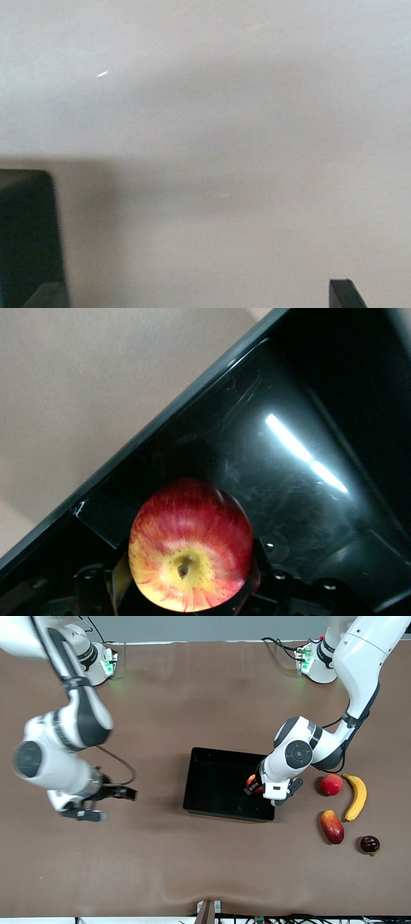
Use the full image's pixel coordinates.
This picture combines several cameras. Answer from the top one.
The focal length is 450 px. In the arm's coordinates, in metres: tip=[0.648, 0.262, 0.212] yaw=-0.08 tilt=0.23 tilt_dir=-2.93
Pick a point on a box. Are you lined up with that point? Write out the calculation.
Box: pixel (20, 229)
Spot straight below the gripper: (270, 150)
Error right in the image ≈ -0.194 m
Error up in the image ≈ -0.057 m
Image right, in the arm's axes = (cos(yaw), sin(yaw)) = (cos(-0.08), sin(-0.08)) = (0.997, -0.080)
Image up, in the arm's axes = (-sin(yaw), cos(yaw)) = (0.080, 0.997)
Move = error right × image right + error up × image up = -0.194 × (0.997, -0.080) + (-0.057) × (0.080, 0.997) = (-0.198, -0.041) m
Target = tip + move = (0.648, 0.262) + (-0.198, -0.041) = (0.450, 0.221) m
Distance to move = √((-0.198)² + (-0.041)²) = 0.202 m
Lined up (within 0.02 m)? 0.202 ≥ 0.02, so no
